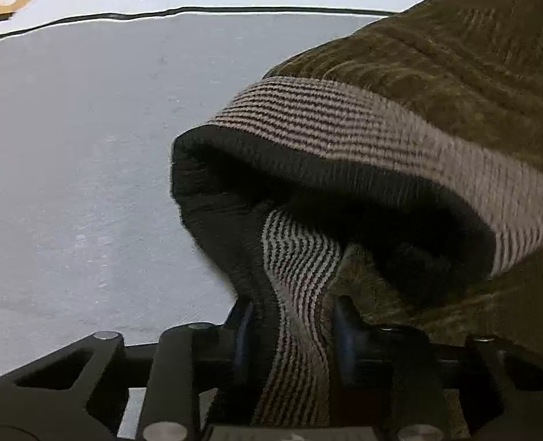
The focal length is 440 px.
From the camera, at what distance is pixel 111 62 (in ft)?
0.905

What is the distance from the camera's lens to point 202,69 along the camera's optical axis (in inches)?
10.57

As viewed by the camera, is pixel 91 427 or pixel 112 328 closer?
pixel 91 427

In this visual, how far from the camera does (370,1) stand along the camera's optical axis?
0.279 m

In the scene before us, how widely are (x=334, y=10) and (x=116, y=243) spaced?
21.2 cm

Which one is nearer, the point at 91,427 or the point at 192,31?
the point at 91,427

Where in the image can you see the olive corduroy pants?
(512, 93)

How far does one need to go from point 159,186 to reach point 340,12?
0.563 feet

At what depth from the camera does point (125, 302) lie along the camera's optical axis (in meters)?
0.228

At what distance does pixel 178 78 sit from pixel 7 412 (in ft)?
0.796

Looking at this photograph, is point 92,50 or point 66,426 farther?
point 92,50

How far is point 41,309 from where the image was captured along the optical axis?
0.229m

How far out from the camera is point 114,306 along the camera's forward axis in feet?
0.747

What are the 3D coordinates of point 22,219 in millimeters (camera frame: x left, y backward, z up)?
(161, -247, -1)

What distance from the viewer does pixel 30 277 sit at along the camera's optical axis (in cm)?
23.6

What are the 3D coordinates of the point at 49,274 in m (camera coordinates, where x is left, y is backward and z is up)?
(0.134, -0.236, -0.033)

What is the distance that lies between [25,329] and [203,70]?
0.652ft

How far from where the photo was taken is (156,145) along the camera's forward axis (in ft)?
0.834
